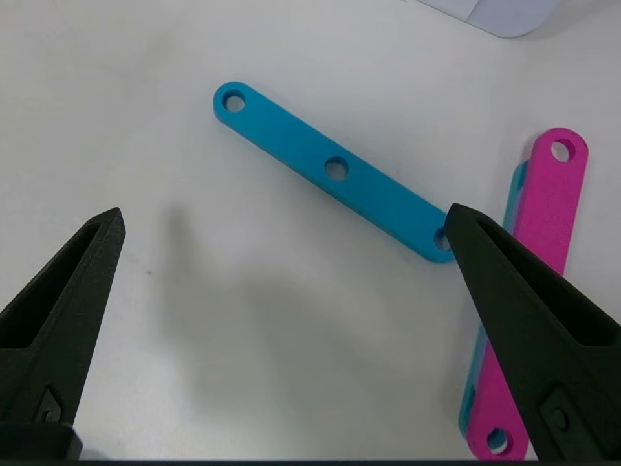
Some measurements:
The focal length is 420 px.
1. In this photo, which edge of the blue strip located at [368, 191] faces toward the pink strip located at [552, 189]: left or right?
Right.
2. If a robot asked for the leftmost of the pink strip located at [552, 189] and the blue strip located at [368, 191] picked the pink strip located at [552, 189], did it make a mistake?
Yes.
